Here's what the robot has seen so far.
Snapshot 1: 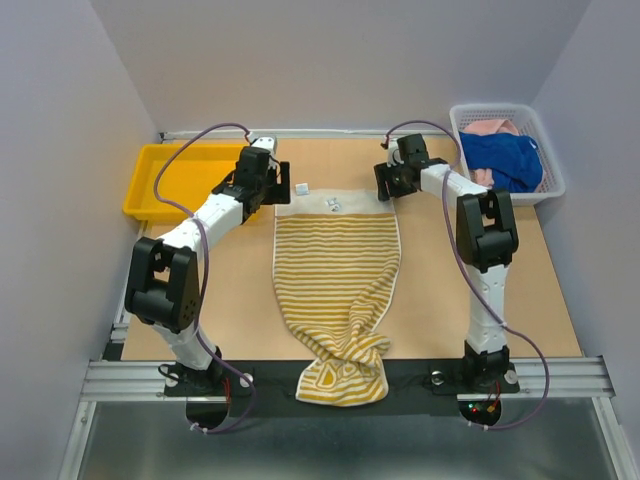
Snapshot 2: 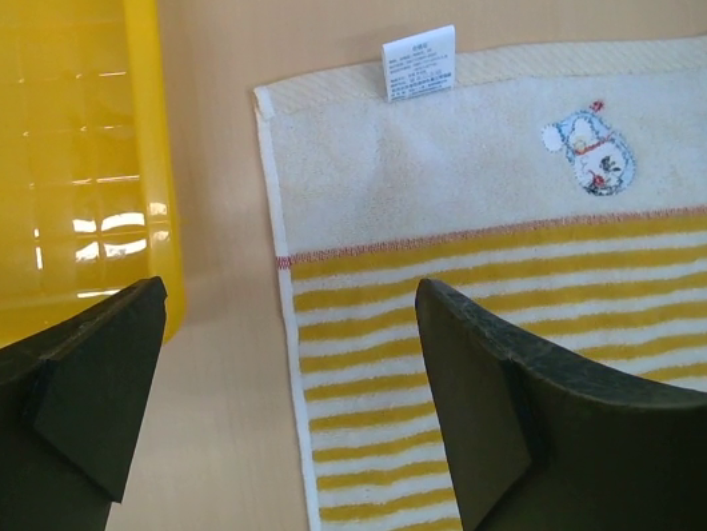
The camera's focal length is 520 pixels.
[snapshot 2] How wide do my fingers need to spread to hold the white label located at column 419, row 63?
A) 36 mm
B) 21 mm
A
